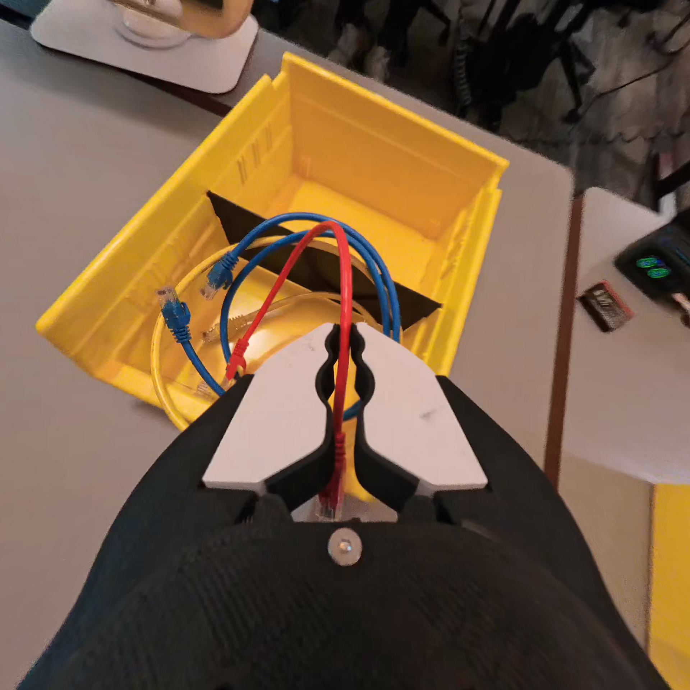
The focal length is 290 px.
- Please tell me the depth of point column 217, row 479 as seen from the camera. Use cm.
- about 6.4 centimetres
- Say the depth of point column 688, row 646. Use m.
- about 0.227 metres
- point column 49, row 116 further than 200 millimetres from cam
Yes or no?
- yes
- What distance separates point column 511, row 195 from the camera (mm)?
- about 387 millimetres
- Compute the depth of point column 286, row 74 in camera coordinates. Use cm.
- about 25.0 centimetres
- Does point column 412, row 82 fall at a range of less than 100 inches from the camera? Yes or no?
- yes
